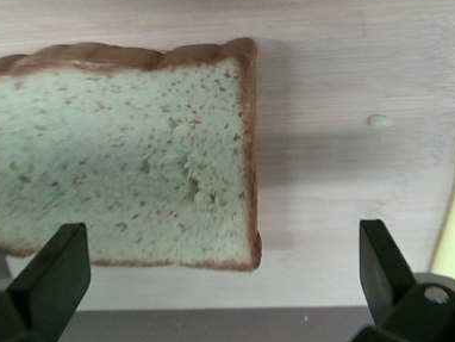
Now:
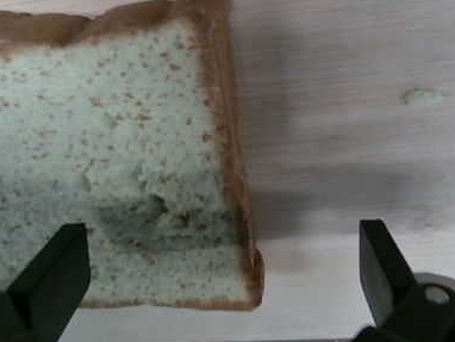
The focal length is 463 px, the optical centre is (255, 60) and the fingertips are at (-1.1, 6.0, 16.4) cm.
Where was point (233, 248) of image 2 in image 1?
[244, 220]
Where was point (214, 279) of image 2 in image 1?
[228, 245]
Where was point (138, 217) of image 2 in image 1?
[179, 194]
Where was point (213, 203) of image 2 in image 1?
[234, 185]
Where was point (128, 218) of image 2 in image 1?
[172, 194]
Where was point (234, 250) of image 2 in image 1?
[244, 222]
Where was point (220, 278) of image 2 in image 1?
[232, 244]
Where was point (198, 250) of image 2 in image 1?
[219, 221]
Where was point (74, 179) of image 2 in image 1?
[139, 163]
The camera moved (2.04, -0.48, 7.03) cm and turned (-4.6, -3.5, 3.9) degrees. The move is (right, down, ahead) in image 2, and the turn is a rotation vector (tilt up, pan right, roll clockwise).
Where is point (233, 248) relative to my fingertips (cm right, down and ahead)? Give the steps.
Match in image 1: (244, 220)
Lens distortion: small
With the camera's turn undone = (244, 220) rotated by (4.6, 3.5, -3.9) degrees = (282, 179)
Shift in y = 179 - 248 = -69 px
Pixels from centre = 179 - 60 = 119 px
Depth = (focal length × move down - pixels from centre × move ahead) / shift = (463 × (-0.48) - 119 × 7.03) / (-69) = (-222.24 - 836.57) / (-69) = -1058.81 / (-69) = 15.3 cm
Right of the camera = (x - centre x) × depth / focal length = (233 - 255) × 15.3 / 463 = -0.7 cm
Down from the camera = (y - centre y) × depth / focal length = (248 - 60) × 15.3 / 463 = 6.2 cm
From the fingertips = (right, down, depth) - fingertips = (-0.7, 6.2, 15.3) - (-1.1, 6.0, 16.4) = (0.4, 0.2, -1.1) cm
Between the fingers? yes
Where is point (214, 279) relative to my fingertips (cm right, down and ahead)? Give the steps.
Match in image 1: (228, 245)
Lens distortion: small
With the camera's turn undone = (228, 245) rotated by (4.6, 3.5, -3.9) degrees = (268, 203)
Shift in y = 203 - 279 = -76 px
Pixels from centre = 203 - 60 = 143 px
Depth = (focal length × move down - pixels from centre × move ahead) / shift = (463 × (-0.48) - 143 × 7.03) / (-76) = (-222.24 - 1005.29) / (-76) = -1227.53 / (-76) = 16.2 cm
Right of the camera = (x - centre x) × depth / focal length = (214 - 255) × 16.2 / 463 = -1.4 cm
Down from the camera = (y - centre y) × depth / focal length = (279 - 60) × 16.2 / 463 = 7.7 cm
From the fingertips = (right, down, depth) - fingertips = (-1.4, 7.7, 16.2) - (-1.1, 6.0, 16.4) = (-0.3, 1.7, -0.2) cm
Between the fingers? maybe
